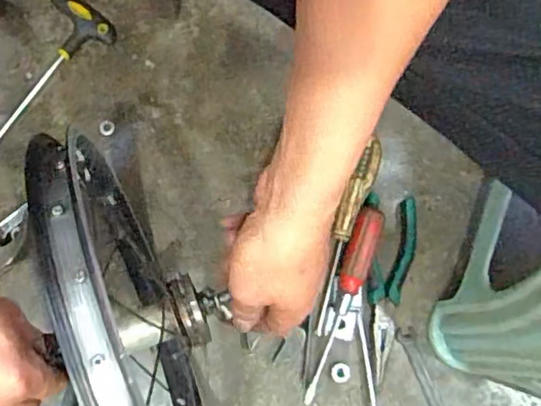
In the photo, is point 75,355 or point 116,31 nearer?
point 75,355

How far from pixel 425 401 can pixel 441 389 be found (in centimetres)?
2.0

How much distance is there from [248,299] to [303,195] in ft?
0.27

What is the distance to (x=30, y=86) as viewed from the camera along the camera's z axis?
2.015ft

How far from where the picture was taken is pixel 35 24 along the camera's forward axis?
0.62 m

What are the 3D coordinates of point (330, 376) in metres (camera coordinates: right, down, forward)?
(0.056, 0.170, 0.591)

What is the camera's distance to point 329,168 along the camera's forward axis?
0.33 meters

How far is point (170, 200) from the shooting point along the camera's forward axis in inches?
23.90

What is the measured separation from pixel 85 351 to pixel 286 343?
12.54 inches

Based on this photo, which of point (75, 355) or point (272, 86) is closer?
point (75, 355)

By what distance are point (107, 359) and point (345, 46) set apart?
195mm

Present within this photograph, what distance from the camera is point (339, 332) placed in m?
0.59

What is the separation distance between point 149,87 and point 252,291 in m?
0.33

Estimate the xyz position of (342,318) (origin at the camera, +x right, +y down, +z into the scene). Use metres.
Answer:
(0.069, 0.114, 0.593)

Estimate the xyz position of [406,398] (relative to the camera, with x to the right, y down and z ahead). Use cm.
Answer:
(13.0, 19.1, 59.6)

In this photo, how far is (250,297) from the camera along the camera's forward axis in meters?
0.38

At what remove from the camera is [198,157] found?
0.62 metres

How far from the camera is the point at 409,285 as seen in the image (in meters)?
0.62

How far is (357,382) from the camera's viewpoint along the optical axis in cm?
59.3

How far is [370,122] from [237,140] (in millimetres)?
312
